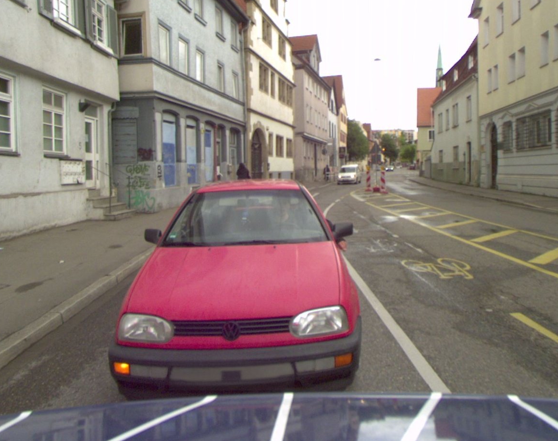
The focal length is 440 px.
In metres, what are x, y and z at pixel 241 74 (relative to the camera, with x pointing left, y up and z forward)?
(2.03, 7.86, 22.83)

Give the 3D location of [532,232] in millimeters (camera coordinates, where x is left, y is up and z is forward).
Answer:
(-6185, -266, 10620)

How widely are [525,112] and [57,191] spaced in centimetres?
1985

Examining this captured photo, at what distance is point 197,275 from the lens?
336cm

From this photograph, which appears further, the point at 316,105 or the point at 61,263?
the point at 316,105

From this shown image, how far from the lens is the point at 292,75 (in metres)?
32.9

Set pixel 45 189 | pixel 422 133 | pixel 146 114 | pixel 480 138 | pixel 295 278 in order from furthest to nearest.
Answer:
1. pixel 422 133
2. pixel 480 138
3. pixel 146 114
4. pixel 45 189
5. pixel 295 278

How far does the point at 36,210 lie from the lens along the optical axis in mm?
9848

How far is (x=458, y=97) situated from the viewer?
31583mm

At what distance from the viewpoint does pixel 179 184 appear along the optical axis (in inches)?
635

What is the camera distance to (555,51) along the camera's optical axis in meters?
16.7

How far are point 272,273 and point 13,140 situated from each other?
8.31 metres

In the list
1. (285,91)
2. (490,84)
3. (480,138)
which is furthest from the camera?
(285,91)

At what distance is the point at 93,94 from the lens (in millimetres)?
11853

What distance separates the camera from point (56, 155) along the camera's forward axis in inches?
431

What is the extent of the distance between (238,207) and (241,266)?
81 centimetres

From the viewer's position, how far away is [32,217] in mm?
9717

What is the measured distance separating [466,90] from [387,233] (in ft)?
76.6

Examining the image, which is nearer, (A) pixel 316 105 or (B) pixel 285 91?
(B) pixel 285 91

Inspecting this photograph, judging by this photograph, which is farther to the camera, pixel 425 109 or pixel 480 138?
pixel 425 109

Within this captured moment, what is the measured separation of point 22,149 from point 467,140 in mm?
27800

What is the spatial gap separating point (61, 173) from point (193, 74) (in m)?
7.99

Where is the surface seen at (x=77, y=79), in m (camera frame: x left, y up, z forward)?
(5.18, 3.63, 11.05)
